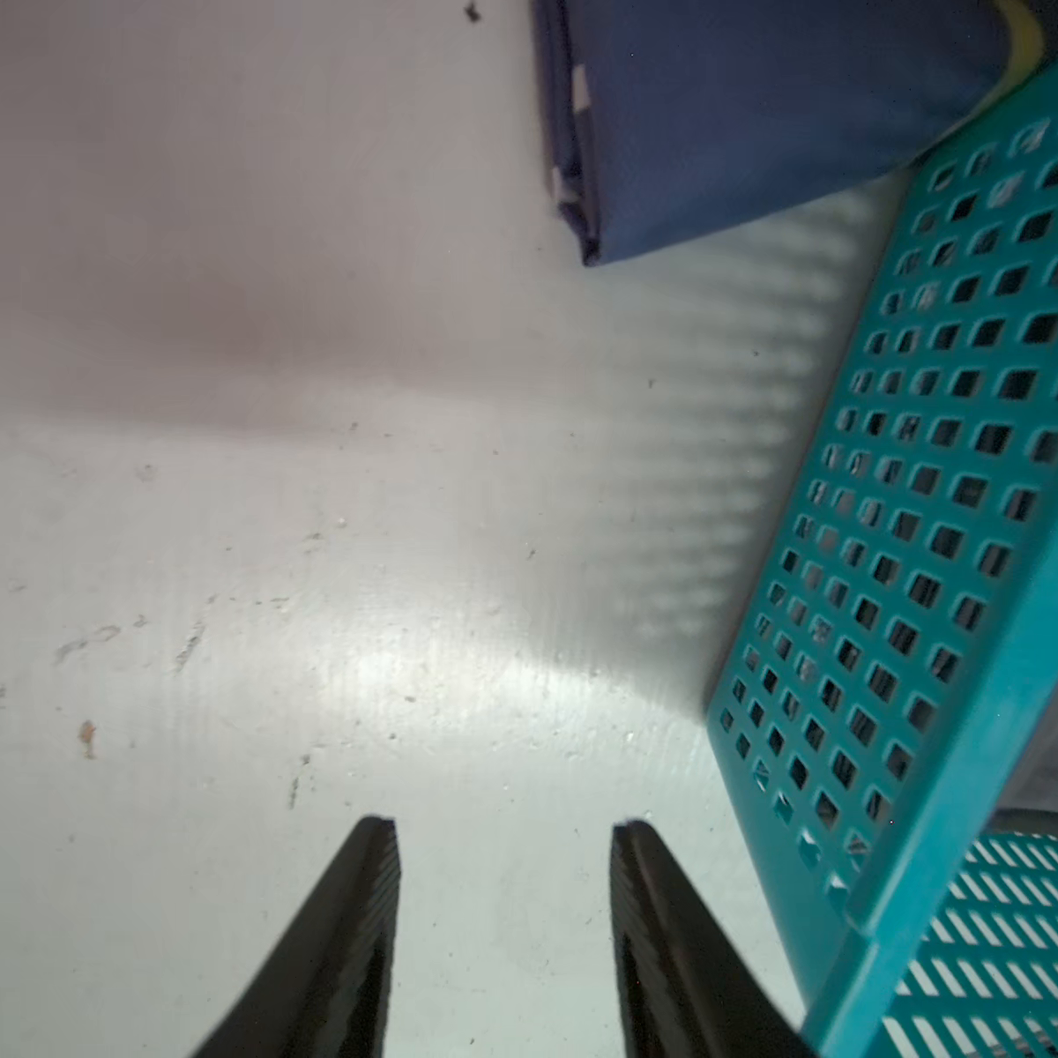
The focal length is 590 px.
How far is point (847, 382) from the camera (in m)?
0.179
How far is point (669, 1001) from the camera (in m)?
0.066
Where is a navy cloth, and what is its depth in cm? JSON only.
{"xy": [743, 108], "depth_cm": 14.1}
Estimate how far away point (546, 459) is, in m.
0.168
